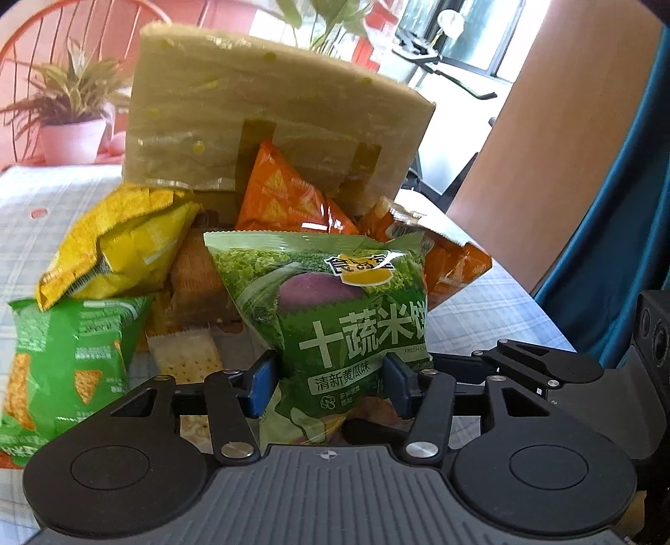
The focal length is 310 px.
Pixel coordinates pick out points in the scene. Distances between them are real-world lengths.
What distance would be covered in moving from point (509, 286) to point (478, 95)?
1131 mm

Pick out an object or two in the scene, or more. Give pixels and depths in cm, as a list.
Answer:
- yellow bag (122, 247): 16.7 cm
- green rice-cracker bag (336, 317): 12.8 cm
- checked counter (481, 317): 38.6 cm
- orange chip bag (284, 198): 23.1 cm
- tall pale box (267, 125): 24.1 cm
- smaller green cracker packet (67, 357): 12.0 cm

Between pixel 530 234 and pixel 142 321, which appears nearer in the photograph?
pixel 142 321

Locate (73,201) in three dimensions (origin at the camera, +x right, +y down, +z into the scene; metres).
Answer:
(-0.333, -0.104, 0.295)

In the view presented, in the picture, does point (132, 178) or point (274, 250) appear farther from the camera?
point (132, 178)

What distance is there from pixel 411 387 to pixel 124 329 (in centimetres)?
16.6

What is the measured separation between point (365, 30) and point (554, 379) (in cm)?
80.0

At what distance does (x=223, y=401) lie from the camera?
0.259 ft

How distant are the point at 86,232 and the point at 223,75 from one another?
0.156 meters

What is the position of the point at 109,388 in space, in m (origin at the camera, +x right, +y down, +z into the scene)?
(-0.112, 0.055, 0.124)

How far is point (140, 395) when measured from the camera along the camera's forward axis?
7.7cm

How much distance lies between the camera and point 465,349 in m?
0.325

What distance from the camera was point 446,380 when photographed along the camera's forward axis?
92 millimetres

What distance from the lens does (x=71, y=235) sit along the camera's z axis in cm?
15.6

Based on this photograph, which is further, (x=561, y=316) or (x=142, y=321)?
(x=561, y=316)

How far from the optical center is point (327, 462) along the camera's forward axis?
5.6 centimetres

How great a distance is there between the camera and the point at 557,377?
0.529 ft

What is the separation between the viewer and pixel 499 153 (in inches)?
22.88
